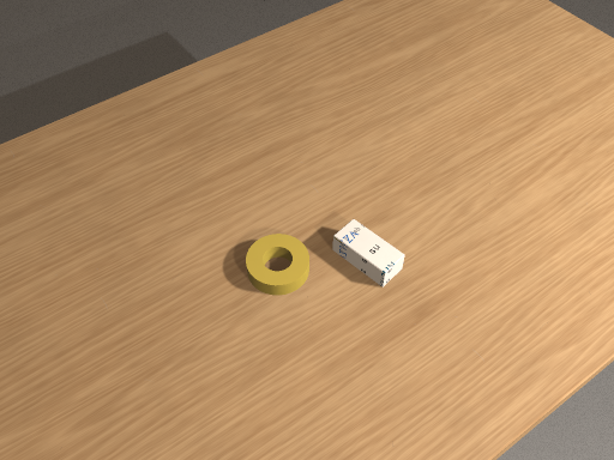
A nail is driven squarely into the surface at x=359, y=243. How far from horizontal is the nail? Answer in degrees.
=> 89°.
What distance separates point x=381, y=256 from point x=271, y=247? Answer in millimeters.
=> 118 millimetres.
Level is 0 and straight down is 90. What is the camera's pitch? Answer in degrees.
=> 52°.
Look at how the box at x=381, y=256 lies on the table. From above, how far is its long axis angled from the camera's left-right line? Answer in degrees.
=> 44°.
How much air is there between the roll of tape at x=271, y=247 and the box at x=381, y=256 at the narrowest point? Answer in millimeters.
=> 31 millimetres.
